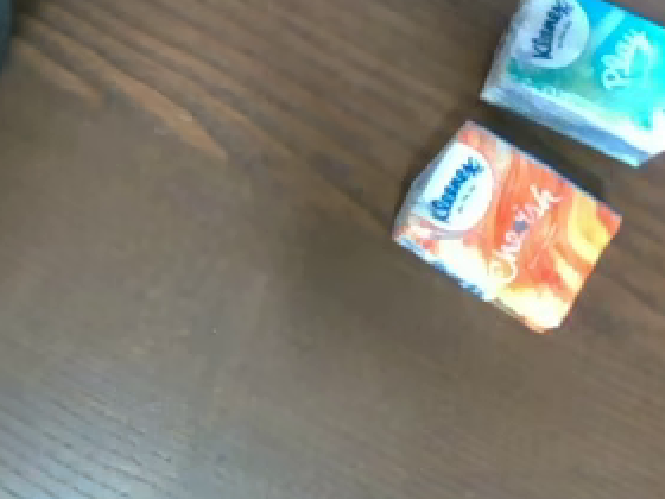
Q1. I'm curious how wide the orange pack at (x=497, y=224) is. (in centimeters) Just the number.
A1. 7.4

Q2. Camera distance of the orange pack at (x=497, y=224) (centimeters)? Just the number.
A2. 29.9

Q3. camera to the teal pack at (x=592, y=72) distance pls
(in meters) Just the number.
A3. 0.306

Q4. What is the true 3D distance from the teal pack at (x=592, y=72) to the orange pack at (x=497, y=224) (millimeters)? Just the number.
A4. 74

